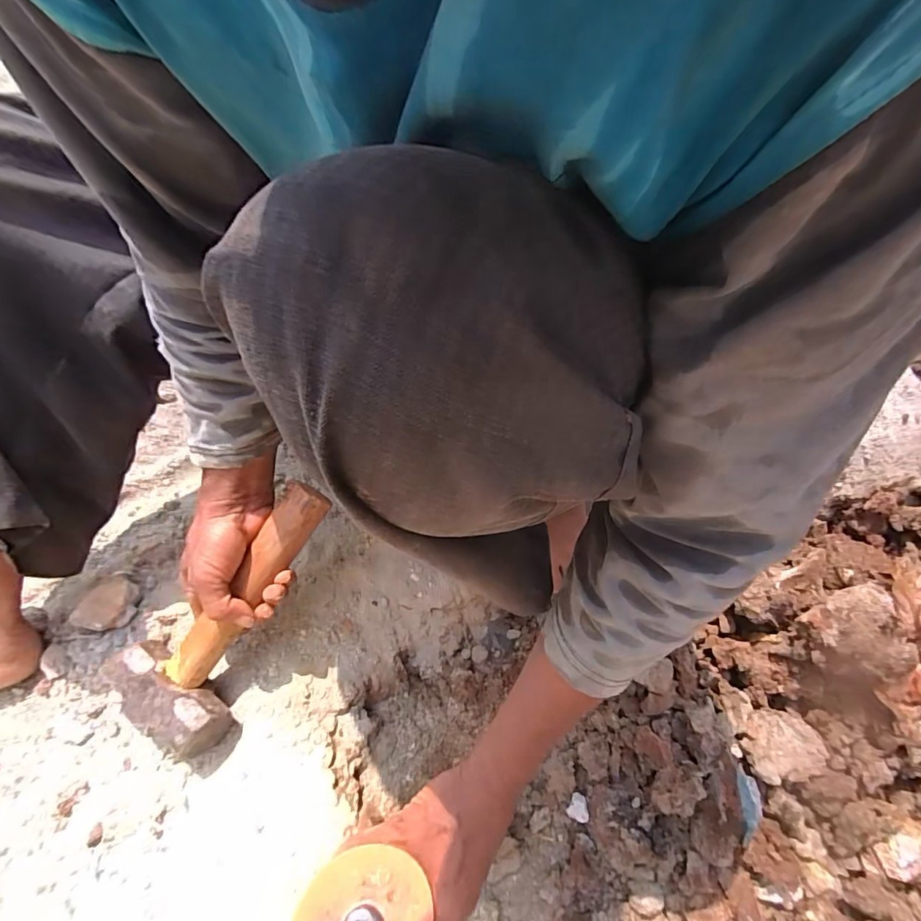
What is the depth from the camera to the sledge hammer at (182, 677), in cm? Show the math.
Opposite edges: (122, 713), (329, 507)
True span parallel to the image plane ≈ 26.5 cm
Span in pixels = √((329 − 122)² + (713 − 507)²) = 292 px
Focal length ≈ 460 px
Distance from the camera = focal length × true span ÷ span in pixels = 460 × 26.5 ÷ 292 = 41.7 cm
